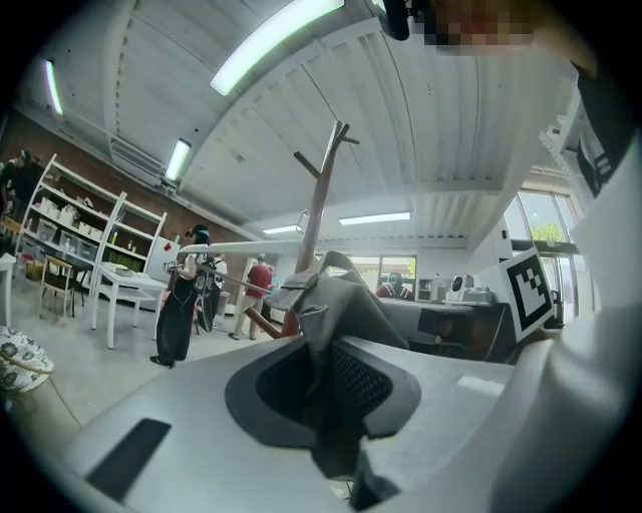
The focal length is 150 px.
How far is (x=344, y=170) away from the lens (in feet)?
6.574

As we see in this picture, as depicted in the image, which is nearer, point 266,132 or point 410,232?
point 266,132

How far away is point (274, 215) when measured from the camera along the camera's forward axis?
141.18 inches

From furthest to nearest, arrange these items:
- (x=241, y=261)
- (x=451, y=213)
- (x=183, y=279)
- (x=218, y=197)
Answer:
(x=241, y=261) > (x=218, y=197) > (x=451, y=213) > (x=183, y=279)

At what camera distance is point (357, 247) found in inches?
163.63

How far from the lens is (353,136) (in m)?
1.464

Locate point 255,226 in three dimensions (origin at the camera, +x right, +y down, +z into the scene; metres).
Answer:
(-1.905, -0.866, 4.143)

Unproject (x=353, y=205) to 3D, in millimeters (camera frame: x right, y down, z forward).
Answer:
(614, -962, 2741)

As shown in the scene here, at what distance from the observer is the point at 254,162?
2.067m

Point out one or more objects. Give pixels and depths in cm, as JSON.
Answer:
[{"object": "rack", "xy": [319, 200], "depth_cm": 34.8}]

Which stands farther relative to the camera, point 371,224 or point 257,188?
point 371,224

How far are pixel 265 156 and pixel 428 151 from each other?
220.0cm

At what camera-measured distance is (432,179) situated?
171.4 cm

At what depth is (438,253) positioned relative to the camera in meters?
2.988

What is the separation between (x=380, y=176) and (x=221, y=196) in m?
3.434

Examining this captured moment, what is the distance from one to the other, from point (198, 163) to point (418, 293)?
196.31 inches

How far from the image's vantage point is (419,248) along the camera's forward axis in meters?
3.288

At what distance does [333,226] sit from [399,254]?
1857 millimetres
